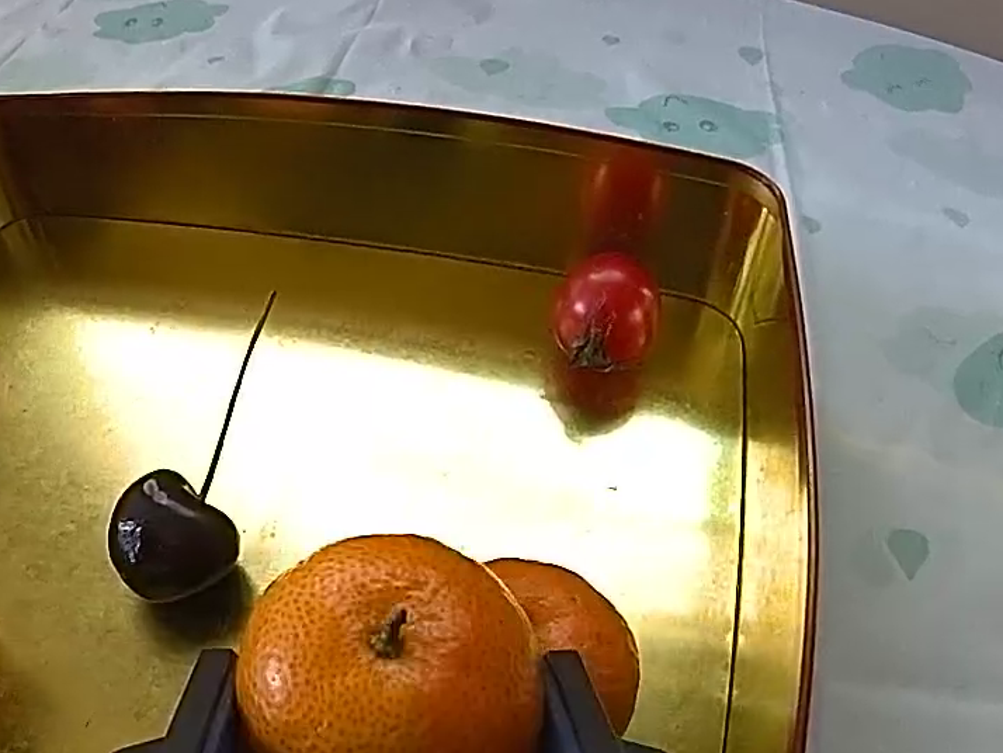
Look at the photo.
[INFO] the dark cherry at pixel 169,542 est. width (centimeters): 2.6
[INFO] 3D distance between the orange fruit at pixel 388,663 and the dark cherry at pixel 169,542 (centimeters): 8.3
